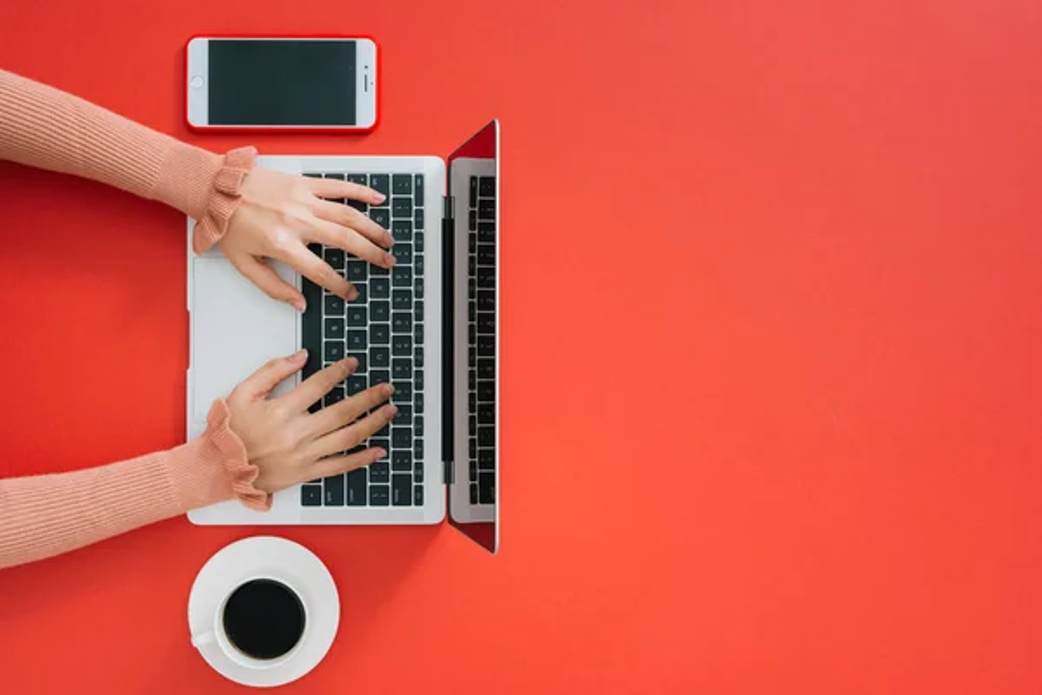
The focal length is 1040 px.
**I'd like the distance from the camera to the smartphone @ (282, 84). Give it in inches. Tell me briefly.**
I'd estimate 34.3 in.

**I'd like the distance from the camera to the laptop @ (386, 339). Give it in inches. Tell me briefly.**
I'd estimate 33.7 in.

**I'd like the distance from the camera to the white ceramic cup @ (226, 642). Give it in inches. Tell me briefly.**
I'd estimate 32.7 in.

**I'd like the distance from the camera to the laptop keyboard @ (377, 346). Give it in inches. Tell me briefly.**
I'd estimate 33.7 in.

